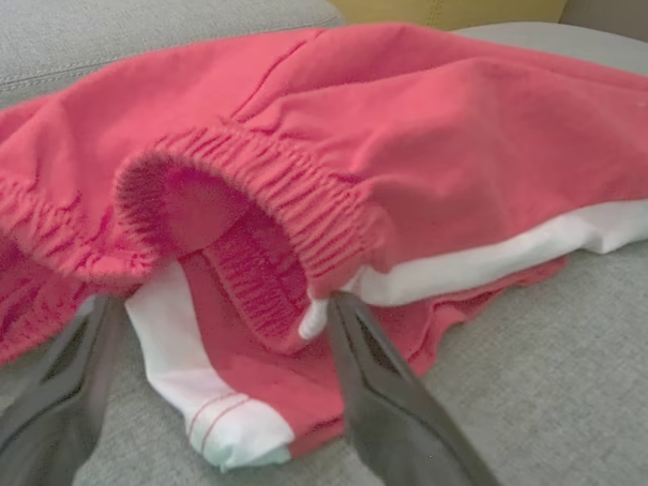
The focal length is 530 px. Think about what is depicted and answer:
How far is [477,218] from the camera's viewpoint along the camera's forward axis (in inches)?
5.90

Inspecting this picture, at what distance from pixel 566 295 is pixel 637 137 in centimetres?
6.4

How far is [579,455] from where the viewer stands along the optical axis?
143 millimetres

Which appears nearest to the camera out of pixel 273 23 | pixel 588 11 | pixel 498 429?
pixel 498 429

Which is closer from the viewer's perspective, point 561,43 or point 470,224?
point 470,224

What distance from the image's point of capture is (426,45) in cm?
20.3

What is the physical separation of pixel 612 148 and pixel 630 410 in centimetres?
8.8

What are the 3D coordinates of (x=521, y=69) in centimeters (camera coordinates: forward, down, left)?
(18.4, -5.6, -6.2)

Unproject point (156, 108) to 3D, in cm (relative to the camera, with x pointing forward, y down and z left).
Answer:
(14.9, -4.0, 4.8)

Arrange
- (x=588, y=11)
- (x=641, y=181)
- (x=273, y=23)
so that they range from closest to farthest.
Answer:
(x=641, y=181), (x=273, y=23), (x=588, y=11)

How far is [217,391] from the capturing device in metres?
0.124

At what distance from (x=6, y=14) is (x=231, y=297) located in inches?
18.16

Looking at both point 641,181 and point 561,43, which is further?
point 561,43

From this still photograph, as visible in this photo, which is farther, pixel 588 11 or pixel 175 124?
pixel 588 11

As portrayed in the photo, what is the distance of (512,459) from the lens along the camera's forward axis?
0.450 ft

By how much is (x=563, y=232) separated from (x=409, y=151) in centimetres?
8.0

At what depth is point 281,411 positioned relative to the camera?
0.121 m

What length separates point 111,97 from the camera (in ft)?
0.467

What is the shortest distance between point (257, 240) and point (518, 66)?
10.6 centimetres

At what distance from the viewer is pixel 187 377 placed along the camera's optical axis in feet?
0.418

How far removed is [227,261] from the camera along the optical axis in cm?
13.9

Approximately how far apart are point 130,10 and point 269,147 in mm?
469

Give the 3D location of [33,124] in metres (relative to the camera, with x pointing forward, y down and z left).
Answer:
(0.125, -0.031, 0.074)
